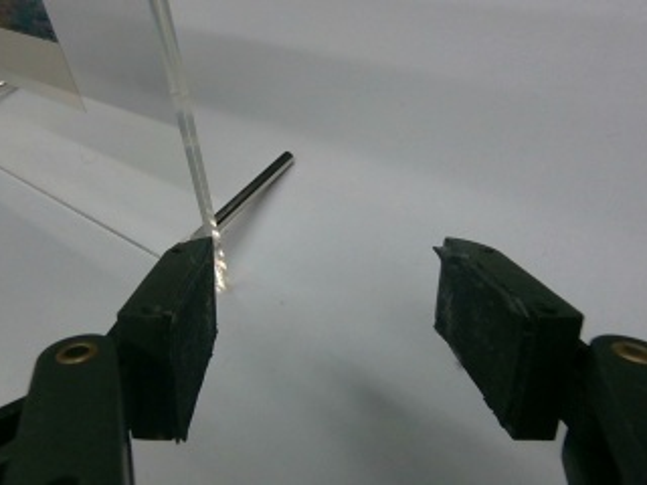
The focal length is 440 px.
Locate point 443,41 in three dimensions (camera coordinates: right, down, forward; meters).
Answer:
(0.064, -0.107, 0.239)

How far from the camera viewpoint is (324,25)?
267 mm

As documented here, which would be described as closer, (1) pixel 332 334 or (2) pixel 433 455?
(2) pixel 433 455

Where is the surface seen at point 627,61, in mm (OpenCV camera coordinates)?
(137, -82, 209)

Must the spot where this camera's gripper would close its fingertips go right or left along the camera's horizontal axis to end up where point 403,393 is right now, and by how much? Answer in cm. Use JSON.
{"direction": "right", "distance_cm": 2.3}

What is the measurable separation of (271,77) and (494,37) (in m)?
0.118

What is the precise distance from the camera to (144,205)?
193mm

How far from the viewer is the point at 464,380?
13.2 centimetres

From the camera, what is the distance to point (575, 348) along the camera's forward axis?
0.236 ft

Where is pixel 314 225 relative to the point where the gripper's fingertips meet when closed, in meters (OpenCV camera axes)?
(-0.004, -0.013, 0.061)

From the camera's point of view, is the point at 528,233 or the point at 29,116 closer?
the point at 528,233

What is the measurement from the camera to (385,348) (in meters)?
0.140

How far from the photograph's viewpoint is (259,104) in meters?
0.227

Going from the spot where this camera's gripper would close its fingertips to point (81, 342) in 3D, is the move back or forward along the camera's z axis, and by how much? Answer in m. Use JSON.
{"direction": "back", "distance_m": 0.047}

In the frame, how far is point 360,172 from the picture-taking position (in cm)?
18.8

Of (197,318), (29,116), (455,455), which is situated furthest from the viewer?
(29,116)

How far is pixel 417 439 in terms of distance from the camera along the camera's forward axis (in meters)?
0.123

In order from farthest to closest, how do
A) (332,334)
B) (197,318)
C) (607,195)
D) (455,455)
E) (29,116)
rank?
(29,116)
(607,195)
(332,334)
(455,455)
(197,318)

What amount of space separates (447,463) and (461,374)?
0.083ft

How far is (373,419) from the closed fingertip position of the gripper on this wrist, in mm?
49

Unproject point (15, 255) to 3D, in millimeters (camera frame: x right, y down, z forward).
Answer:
(-137, 6, 184)

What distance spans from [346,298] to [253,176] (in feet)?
0.247

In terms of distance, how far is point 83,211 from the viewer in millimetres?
195

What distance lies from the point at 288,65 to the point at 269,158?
75 millimetres

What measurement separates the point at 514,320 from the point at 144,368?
60mm

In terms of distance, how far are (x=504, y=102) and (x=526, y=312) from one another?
15.8cm

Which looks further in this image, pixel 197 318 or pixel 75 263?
pixel 75 263
